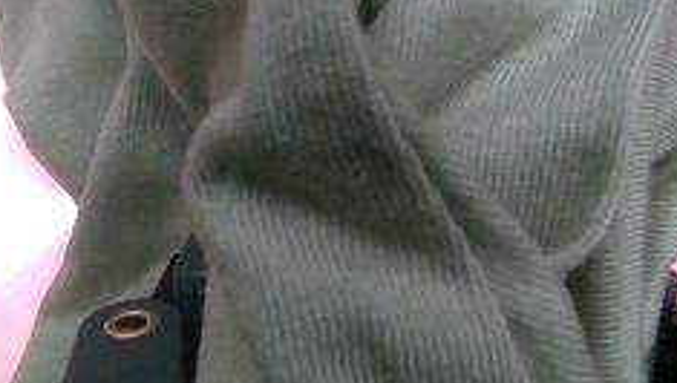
Prompt: Which one is less deep in the scene, pixel 275,243 or pixel 21,217?
Response: pixel 275,243

Prompt: distance between pixel 275,243 and pixel 640,332? No need to be exact.
Response: Estimated: 45 mm.

Prompt: Quick one: depth of pixel 468,156? No need to be exact.
Response: It's 66 mm away.

Prompt: How far away from the viewer does pixel 629,50 sit? No need to be exact.
Response: Pixel 629,50 sits about 68 mm away.

Prompt: depth from camera for pixel 254,217
No need to be exact.
Response: Roughly 63 mm from the viewpoint.

Prompt: Judging from the image, how far is pixel 254,217 from pixel 629,50? No need to be exact.
Response: Estimated: 45 mm.

Prompt: How far off is pixel 468,156 from pixel 21,217? No need to be exact.
Response: 101 mm or so.

